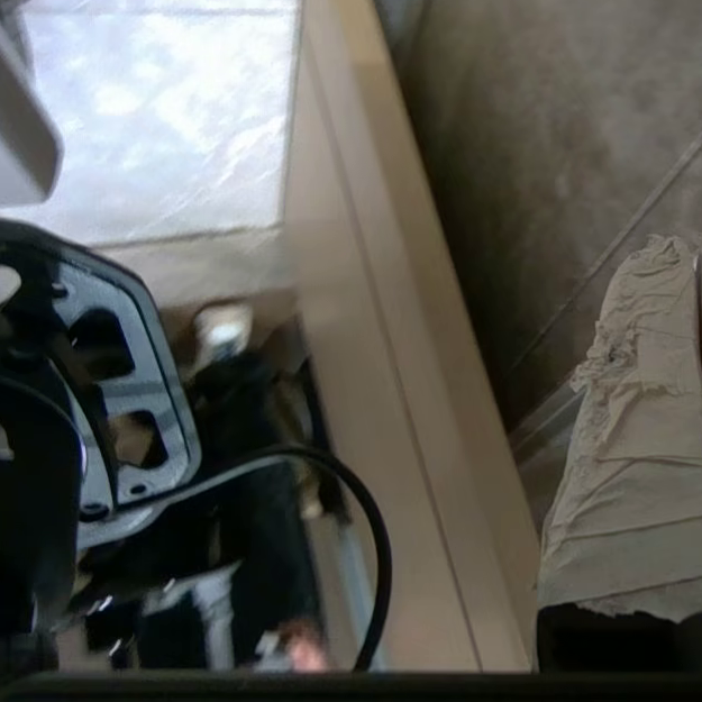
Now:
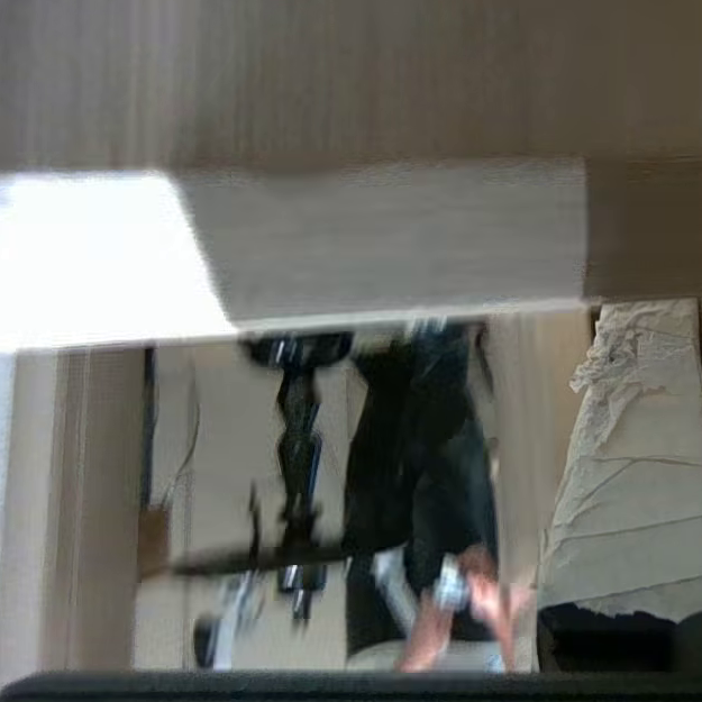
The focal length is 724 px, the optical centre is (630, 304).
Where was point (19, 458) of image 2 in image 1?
out of view
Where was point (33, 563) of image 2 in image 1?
out of view
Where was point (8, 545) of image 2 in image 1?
out of view
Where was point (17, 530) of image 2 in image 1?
out of view
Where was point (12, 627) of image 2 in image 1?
out of view
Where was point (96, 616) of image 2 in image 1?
out of view
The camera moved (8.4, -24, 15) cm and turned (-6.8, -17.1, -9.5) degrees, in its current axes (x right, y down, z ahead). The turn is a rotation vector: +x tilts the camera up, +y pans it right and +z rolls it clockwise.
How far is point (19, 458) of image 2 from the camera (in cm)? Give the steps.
In image 1: out of view, so can't triangulate
Depth ≈ 104.8 cm
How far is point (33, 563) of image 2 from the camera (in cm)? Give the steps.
In image 1: out of view, so can't triangulate
Depth ≈ 103.6 cm
